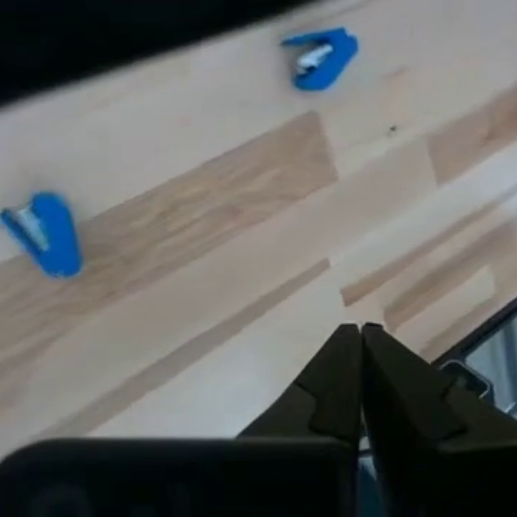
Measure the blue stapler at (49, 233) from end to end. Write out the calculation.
Actual span ~ 3.6 cm
Edge pixels: (27, 204), (78, 270)
Span in the image = sqrt((78 - 27)**2 + (270 - 204)**2) = 83 px
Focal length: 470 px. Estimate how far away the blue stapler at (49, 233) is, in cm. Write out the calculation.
Distance = focal length * actual span / span in the image = 470 * 3.6 / 83 = 20.4 cm
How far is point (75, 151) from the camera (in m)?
0.22
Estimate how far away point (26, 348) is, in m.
0.23
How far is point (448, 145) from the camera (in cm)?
33.1
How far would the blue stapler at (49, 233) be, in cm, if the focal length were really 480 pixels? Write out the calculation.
Distance = focal length * actual span / span in the image = 480 * 3.6 / 83 = 20.8 cm
